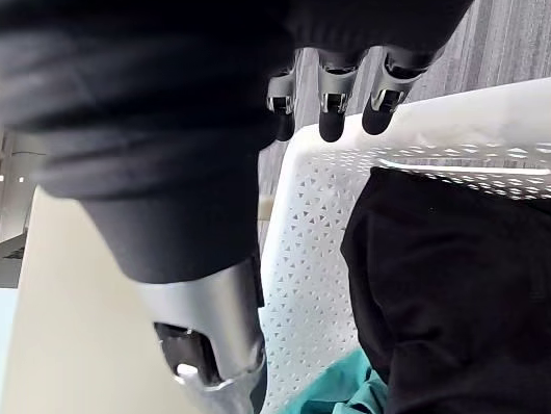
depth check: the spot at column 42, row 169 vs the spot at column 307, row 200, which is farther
spot at column 307, row 200
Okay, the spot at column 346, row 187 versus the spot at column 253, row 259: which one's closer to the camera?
spot at column 253, row 259
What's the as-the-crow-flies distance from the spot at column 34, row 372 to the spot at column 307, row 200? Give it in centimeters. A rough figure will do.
29
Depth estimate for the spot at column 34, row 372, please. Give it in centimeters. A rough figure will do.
28
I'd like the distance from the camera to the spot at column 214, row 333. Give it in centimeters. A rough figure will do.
7
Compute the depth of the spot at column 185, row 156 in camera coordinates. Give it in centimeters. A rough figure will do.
5
